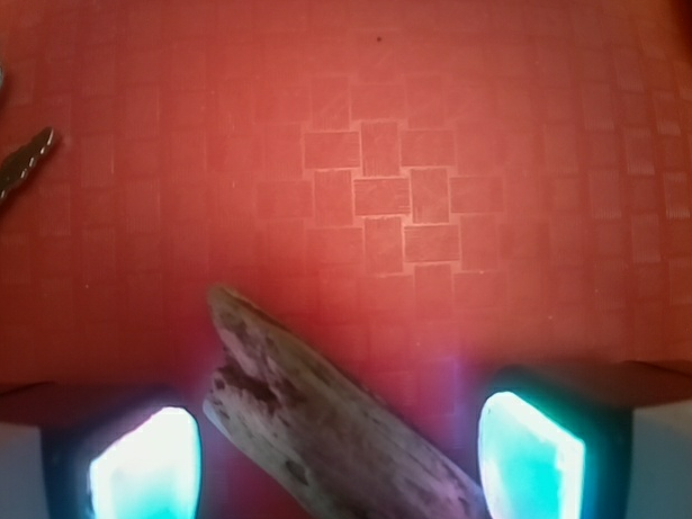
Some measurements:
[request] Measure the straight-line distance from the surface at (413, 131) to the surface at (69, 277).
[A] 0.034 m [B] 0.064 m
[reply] [B]
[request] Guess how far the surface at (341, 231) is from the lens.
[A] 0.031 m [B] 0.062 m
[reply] [B]
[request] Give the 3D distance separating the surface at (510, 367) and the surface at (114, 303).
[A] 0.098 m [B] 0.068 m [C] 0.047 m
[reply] [B]
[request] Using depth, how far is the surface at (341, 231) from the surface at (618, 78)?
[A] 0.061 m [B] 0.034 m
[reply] [A]
